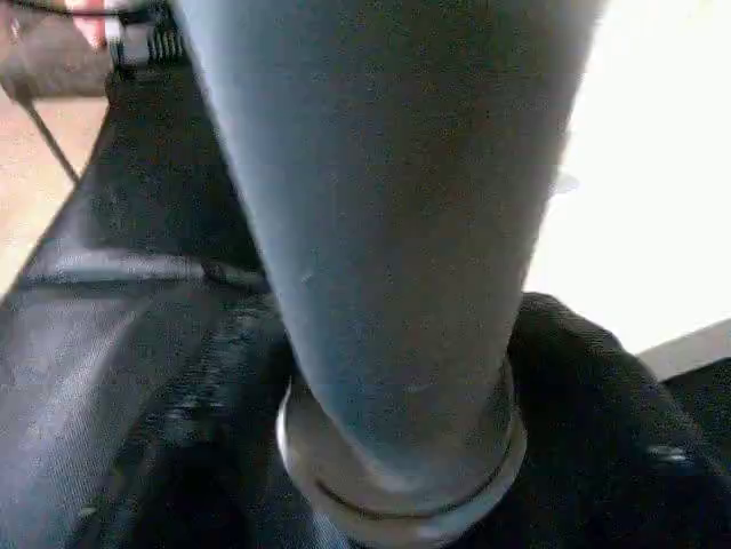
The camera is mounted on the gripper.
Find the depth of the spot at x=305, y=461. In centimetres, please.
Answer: 9.2 cm.
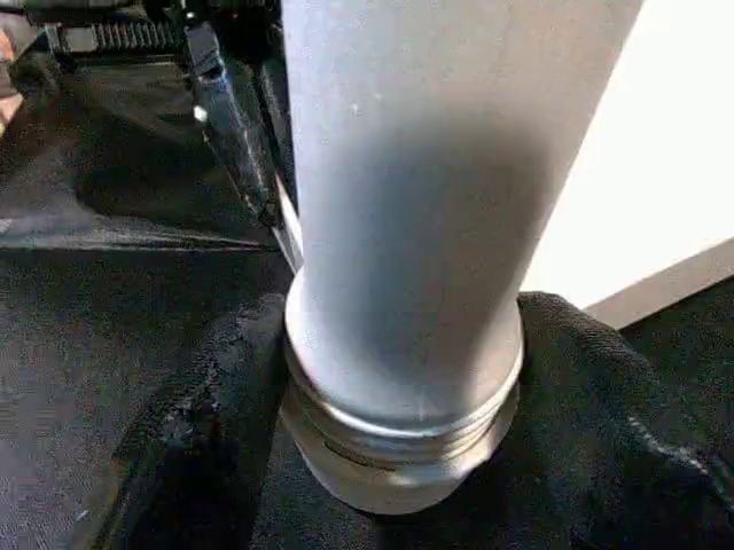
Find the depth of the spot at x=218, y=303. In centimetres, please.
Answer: 17.0 cm.
